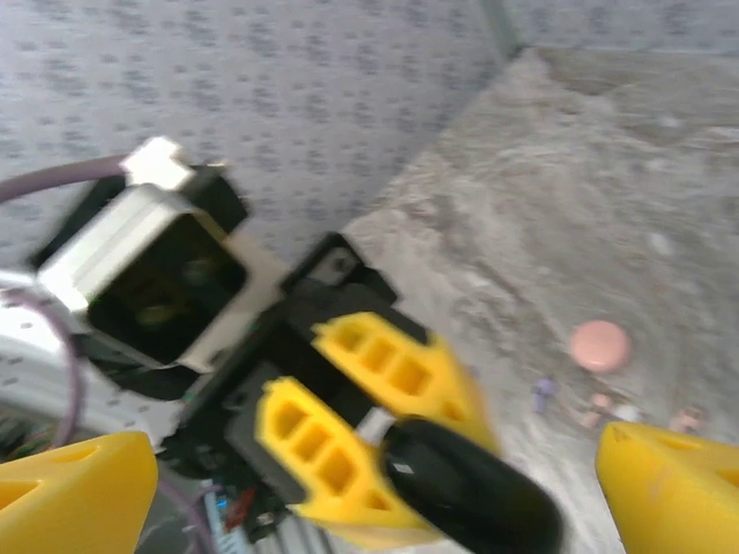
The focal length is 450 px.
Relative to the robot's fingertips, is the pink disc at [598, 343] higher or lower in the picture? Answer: The pink disc at [598, 343] is higher in the picture.
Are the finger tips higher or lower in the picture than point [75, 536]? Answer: In the picture, the finger tips appear higher than point [75, 536].
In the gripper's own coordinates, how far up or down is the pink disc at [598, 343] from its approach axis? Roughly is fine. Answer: Move 0.16 m down.
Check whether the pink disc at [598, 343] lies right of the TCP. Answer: yes
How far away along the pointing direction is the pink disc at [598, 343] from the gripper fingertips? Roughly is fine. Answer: It's 0.27 m.
